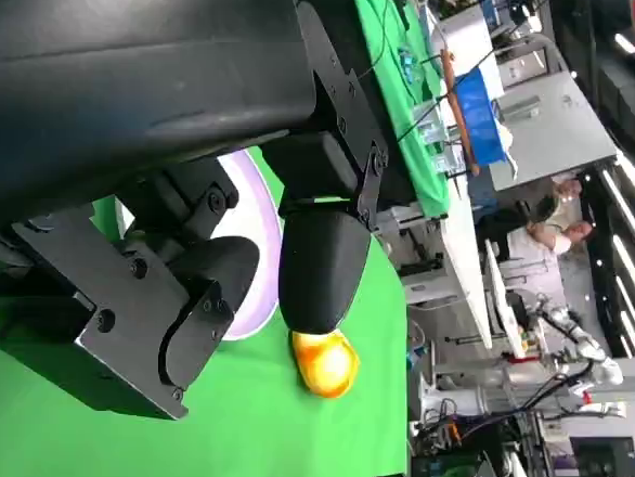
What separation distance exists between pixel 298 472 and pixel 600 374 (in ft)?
7.808

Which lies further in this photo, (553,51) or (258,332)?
(553,51)

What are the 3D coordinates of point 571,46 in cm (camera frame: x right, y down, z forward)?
(296.7, -225.8, 486.7)

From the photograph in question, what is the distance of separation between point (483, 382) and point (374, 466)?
243.3 cm

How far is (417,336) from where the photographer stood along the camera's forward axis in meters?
1.487

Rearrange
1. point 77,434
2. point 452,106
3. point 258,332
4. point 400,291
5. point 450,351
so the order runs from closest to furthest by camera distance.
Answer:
point 77,434
point 258,332
point 400,291
point 452,106
point 450,351

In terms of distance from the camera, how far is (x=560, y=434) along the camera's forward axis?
9.739 feet

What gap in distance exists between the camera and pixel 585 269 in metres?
4.817

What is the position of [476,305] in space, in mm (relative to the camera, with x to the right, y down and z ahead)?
(512, 216, 1370)

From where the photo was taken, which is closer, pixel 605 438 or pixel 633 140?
pixel 605 438

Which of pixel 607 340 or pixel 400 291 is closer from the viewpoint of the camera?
pixel 400 291

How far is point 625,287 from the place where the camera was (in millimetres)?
4632

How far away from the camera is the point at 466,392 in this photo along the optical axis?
2.677m

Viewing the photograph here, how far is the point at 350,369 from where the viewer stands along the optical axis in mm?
444

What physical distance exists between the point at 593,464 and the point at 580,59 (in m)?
4.369

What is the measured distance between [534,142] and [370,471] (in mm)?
1220

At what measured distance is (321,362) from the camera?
427 millimetres

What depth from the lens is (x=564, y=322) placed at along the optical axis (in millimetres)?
2186

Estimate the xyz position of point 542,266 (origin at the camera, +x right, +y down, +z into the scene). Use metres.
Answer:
(2.522, 0.311, 4.733)

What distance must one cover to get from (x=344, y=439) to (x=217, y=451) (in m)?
0.214

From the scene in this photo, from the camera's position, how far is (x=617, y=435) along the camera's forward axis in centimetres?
279.8

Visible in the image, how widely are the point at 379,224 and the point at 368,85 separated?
1.310 ft

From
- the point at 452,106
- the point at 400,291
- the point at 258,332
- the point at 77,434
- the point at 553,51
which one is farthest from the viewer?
the point at 553,51
